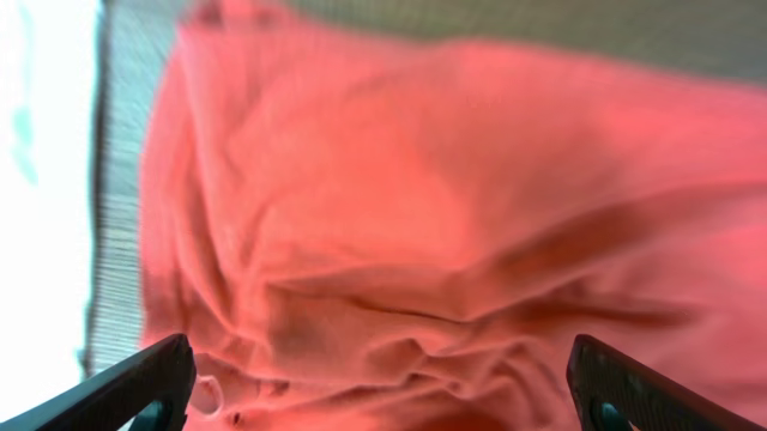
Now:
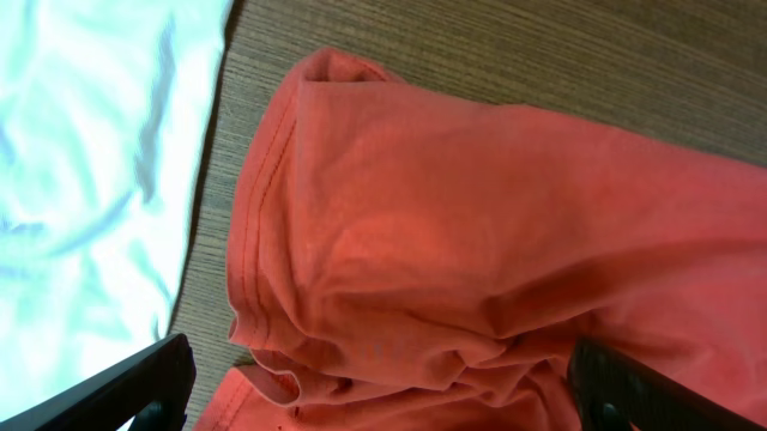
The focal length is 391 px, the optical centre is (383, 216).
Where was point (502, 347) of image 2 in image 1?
[466, 331]
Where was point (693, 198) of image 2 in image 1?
[695, 134]
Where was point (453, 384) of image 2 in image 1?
[413, 377]
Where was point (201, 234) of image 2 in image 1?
[108, 226]
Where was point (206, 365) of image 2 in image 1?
hidden
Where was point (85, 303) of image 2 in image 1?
out of view
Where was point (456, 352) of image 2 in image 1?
[412, 340]
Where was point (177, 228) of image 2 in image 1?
[76, 221]
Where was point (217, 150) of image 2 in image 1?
[110, 126]
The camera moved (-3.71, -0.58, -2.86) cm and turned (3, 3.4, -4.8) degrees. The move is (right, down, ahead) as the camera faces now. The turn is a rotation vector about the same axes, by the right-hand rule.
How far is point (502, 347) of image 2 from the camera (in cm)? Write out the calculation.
Same point in image 1: (466, 331)
Lens distortion: small
With the camera's turn undone = (466, 331) rotated by (-3, -3.4, 4.8) degrees = (432, 358)
Parallax in x = 432 − 502 = -70 px
Pixels from centre = 432 − 383 = 49 px
Depth = (focal length × move right − pixels from centre × move ahead) / parallax = (391 × (-3.71) − 49 × (-2.86)) / (-70) = (-1450.61 − (-140.14)) / (-70) = -1310.47 / (-70) = 18.7 cm
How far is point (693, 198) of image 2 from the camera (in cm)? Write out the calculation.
Same point in image 1: (695, 134)
Lens distortion: small
With the camera's turn undone = (695, 134) rotated by (-3, -3.4, 4.8) degrees = (661, 182)
Parallax in x = 661 − 693 = -32 px
Pixels from centre = 661 − 383 = 278 px
Depth = (focal length × move right − pixels from centre × move ahead) / parallax = (391 × (-3.71) − 278 × (-2.86)) / (-32) = (-1450.61 − (-795.08)) / (-32) = -655.53 / (-32) = 20.5 cm
